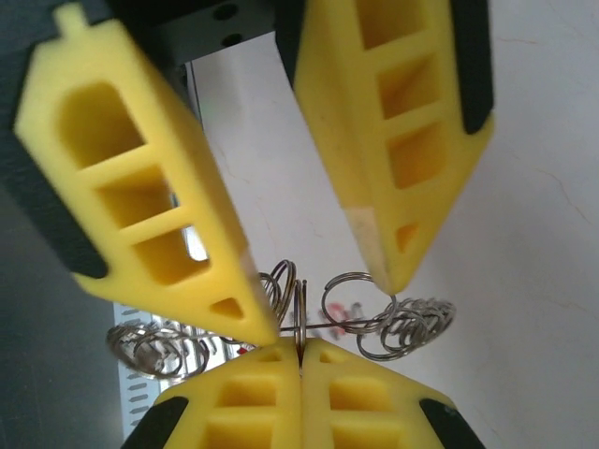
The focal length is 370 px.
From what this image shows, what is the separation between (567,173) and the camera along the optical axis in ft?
1.468

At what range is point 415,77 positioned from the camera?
65mm

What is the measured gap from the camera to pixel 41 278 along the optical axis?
0.407 meters

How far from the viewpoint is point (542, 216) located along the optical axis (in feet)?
1.408

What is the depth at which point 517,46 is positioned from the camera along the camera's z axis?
20.18 inches

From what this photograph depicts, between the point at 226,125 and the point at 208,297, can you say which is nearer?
the point at 208,297

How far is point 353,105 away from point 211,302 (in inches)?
1.68

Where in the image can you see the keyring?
(298, 304)

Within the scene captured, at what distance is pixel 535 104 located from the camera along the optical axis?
1.577 feet

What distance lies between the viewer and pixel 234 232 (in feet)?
0.237

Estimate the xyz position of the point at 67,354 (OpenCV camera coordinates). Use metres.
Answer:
(-0.241, 0.137, 0.382)

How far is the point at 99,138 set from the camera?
6.1cm

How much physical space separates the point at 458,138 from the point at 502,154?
1.500 ft

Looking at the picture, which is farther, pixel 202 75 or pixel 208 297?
pixel 202 75

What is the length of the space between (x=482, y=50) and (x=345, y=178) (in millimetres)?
35

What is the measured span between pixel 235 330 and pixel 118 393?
0.375 m

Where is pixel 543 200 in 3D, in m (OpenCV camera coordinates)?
(0.294, -0.029, 0.436)

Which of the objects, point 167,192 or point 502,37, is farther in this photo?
point 502,37
